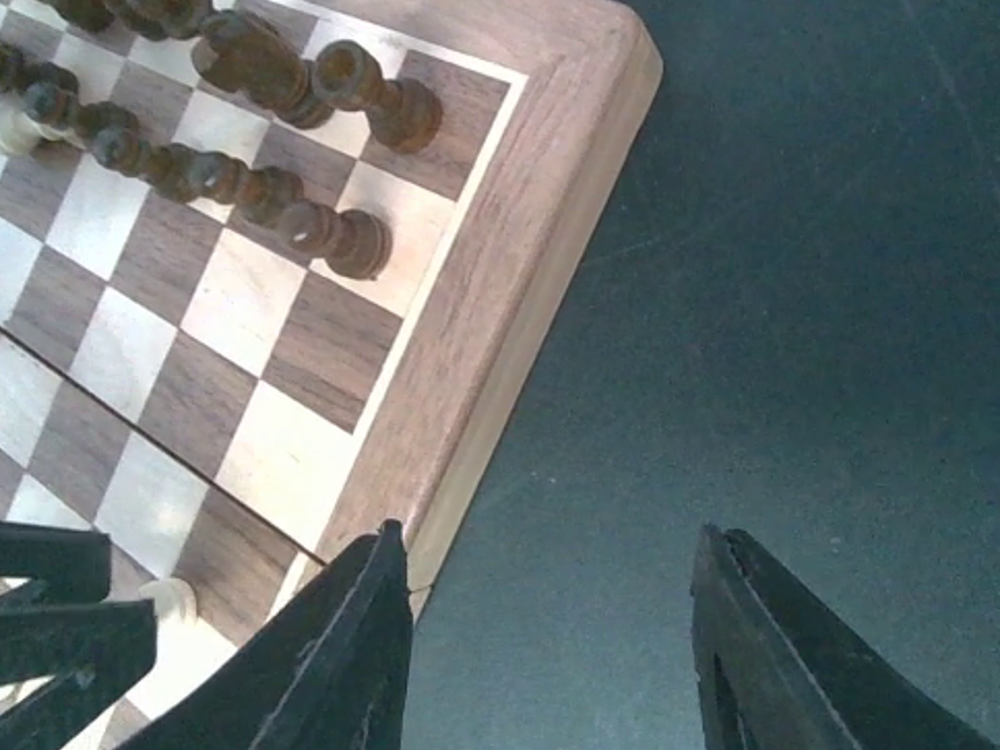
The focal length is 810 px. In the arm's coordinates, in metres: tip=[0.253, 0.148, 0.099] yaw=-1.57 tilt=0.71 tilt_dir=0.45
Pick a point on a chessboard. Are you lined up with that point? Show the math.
Chessboard: pixel (114, 360)
Going straight down, the gripper lands at: (692, 513)
Error right in the picture ≈ -0.150 m
Error up in the picture ≈ 0.037 m
Picture right, in the arm's axes = (cos(yaw), sin(yaw)) = (cos(-1.57), sin(-1.57)) = (0.001, -1.000)
Picture up, in the arm's axes = (-sin(yaw), cos(yaw)) = (1.000, 0.001)
Move = error right × picture right + error up × picture up = -0.150 × (0.001, -1.000) + 0.037 × (1.000, 0.001) = (0.037, 0.150) m
New position = tip + move = (0.253, 0.148) + (0.037, 0.150) = (0.290, 0.298) m
Length of the move = √(0.037² + 0.150²) = 0.154 m
Lined up (within 0.02 m)? 0.154 ≥ 0.02, so no
